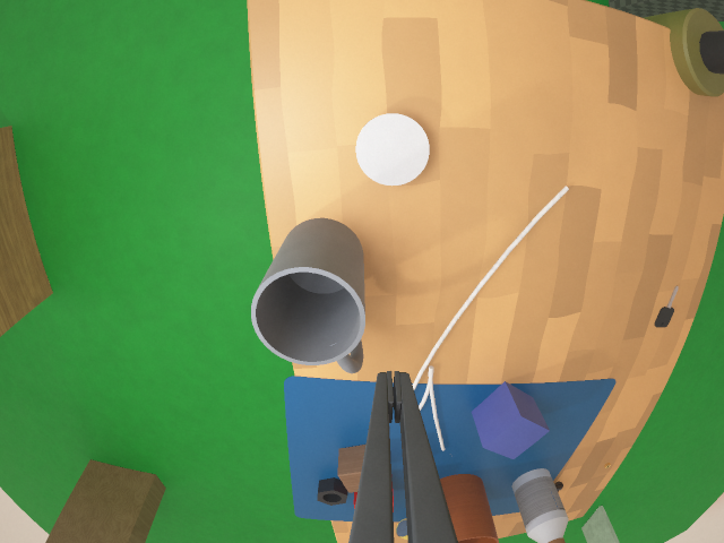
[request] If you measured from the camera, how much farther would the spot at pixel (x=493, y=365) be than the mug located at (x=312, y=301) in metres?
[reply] ~0.054 metres
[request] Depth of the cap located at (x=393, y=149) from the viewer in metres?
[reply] ~0.246 metres
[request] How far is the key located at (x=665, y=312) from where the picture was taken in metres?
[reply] ~0.319 metres
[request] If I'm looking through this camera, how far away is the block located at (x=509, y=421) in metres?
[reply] ~0.312 metres
